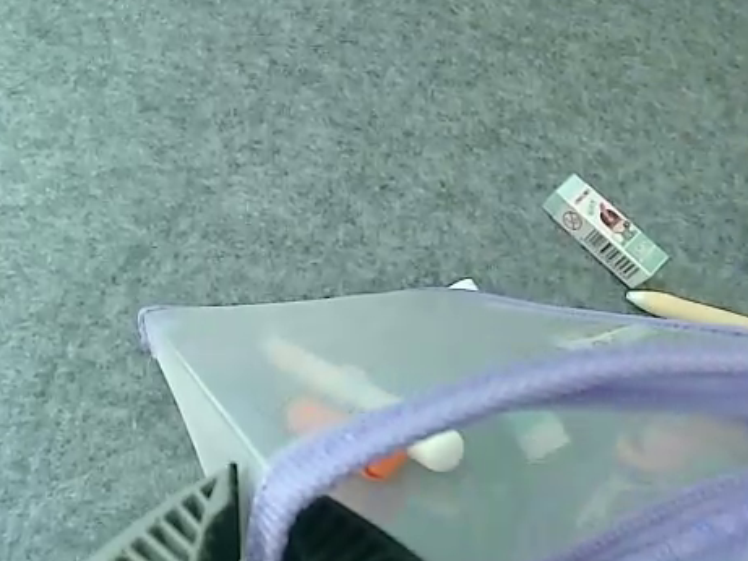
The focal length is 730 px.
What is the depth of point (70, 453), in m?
0.279
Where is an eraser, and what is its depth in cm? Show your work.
Pixel: (609, 229)
Endpoints: (557, 188), (653, 276)
Apparent span = √((653 - 557)² + (276 - 188)²) = 130 px
Real span ≈ 6.2 cm
Distance from the camera = focal length · real span / apparent span = 730 · 6.2 / 130 = 34.8 cm
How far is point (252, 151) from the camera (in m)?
0.339
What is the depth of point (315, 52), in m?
0.364
